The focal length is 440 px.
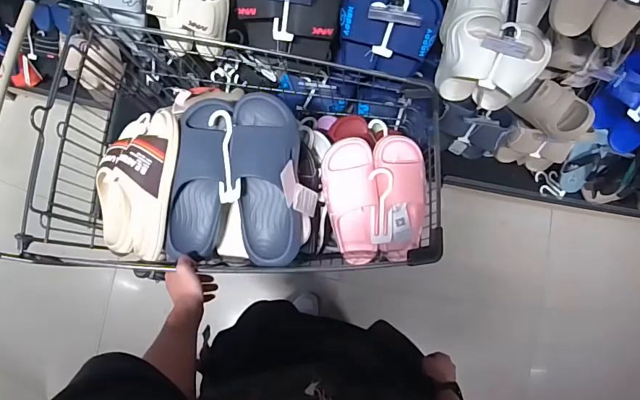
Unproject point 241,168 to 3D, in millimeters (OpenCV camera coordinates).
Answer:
(-123, -49, 689)

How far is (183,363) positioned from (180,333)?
6.0 cm

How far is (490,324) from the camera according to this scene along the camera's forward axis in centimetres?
148.1

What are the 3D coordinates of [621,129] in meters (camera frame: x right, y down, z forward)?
(0.765, -0.141, 0.927)

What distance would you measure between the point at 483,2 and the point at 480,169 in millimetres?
901

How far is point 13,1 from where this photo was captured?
868 mm

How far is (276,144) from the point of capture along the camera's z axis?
0.69 metres

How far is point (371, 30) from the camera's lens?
0.82 metres

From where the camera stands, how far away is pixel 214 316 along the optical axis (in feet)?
4.13

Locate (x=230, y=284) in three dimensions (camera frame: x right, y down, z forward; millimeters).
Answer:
(-291, 285, 1426)

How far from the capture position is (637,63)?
2.635 ft

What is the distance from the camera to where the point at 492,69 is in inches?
32.27

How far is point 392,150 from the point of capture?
33.19 inches

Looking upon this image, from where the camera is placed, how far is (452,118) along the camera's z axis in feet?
3.77

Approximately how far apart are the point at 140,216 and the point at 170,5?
428 mm
